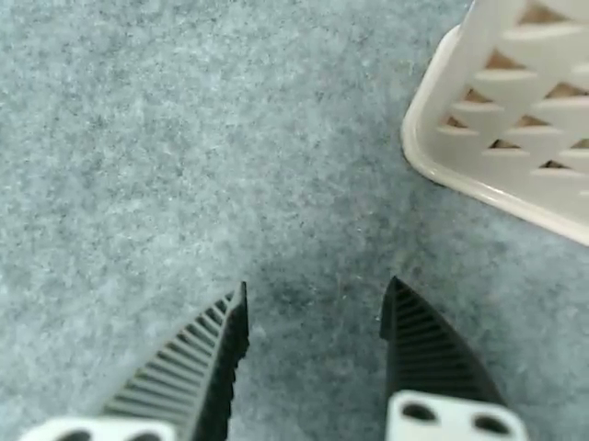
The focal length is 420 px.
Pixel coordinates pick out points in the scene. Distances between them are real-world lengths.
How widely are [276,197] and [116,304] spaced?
0.212 feet

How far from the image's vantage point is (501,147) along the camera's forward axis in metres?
0.12

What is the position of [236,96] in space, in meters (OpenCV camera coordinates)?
(-0.018, -0.043, 0.151)

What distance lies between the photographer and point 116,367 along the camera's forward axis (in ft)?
0.45

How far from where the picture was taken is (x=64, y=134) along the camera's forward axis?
148 millimetres

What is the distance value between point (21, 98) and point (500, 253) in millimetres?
176

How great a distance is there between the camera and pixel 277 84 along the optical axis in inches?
5.96

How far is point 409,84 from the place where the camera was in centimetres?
15.1

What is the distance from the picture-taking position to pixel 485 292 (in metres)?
0.14

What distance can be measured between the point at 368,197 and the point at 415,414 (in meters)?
0.08

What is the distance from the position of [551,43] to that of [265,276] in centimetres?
10.0

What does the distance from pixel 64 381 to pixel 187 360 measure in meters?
0.07

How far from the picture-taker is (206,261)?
0.468 ft

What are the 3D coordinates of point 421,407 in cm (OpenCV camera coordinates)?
(2.4, 3.4, 7.4)

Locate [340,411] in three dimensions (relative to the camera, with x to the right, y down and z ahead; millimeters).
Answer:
(18, 63, 136)

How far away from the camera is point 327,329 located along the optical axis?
140 millimetres

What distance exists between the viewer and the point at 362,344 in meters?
0.14

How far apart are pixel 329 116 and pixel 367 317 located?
2.81 inches
